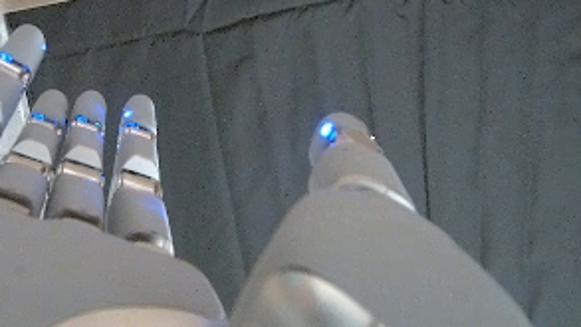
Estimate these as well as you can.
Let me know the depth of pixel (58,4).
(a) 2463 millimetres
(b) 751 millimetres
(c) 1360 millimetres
(b) 751 millimetres
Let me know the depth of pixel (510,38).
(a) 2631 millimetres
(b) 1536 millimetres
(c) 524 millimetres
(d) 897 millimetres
(d) 897 millimetres
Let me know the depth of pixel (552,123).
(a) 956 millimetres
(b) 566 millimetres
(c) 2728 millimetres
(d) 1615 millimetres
(a) 956 millimetres
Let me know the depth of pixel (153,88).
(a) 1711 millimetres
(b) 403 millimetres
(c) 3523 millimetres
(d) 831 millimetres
(d) 831 millimetres
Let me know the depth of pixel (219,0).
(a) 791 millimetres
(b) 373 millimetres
(a) 791 millimetres
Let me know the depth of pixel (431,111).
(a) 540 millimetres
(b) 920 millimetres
(b) 920 millimetres
